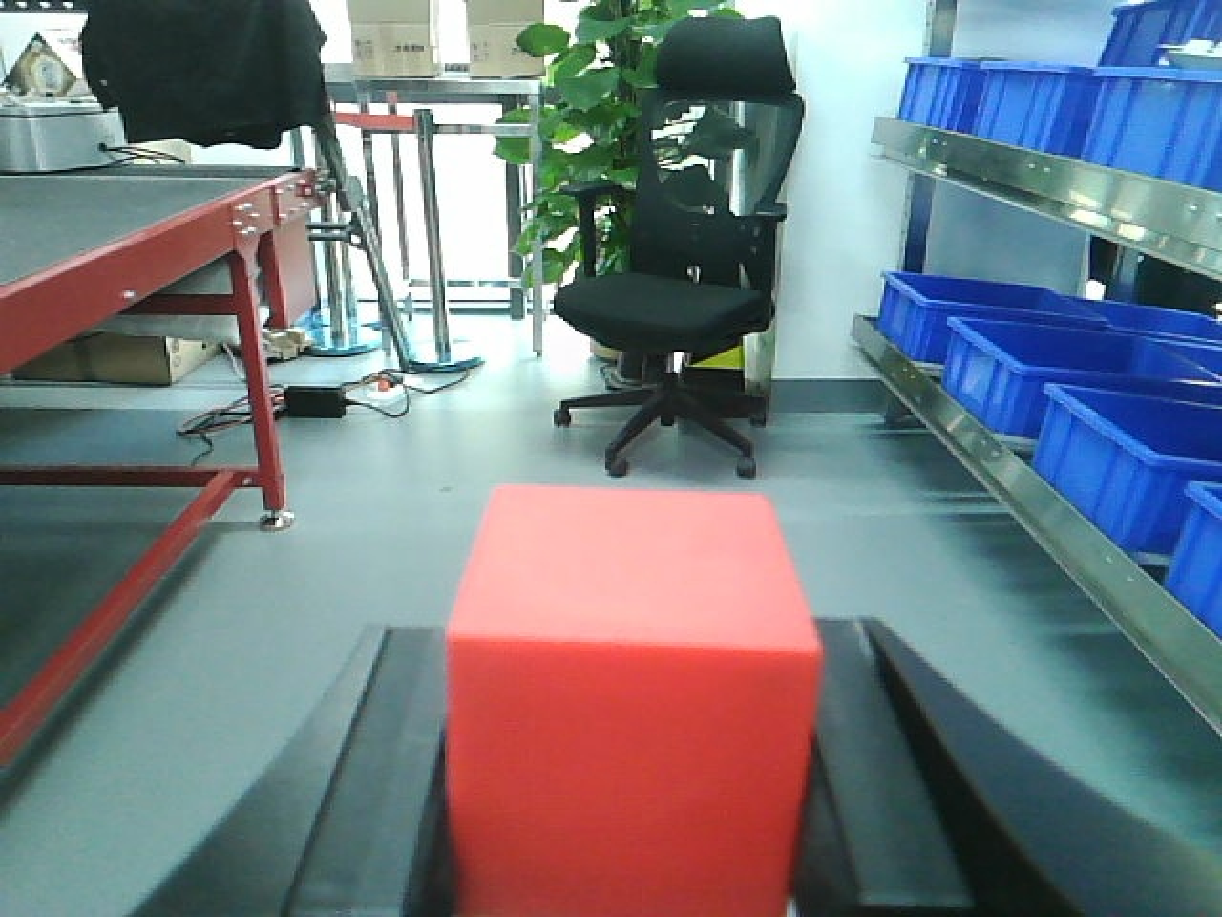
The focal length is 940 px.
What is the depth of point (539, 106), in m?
3.11
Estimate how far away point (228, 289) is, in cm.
205.5
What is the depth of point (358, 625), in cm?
185.2
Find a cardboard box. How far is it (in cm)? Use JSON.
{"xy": [388, 48], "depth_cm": 306.5}
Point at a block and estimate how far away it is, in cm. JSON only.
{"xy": [634, 654], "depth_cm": 7.9}
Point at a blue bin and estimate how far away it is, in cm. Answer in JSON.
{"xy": [999, 367], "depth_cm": 187.2}
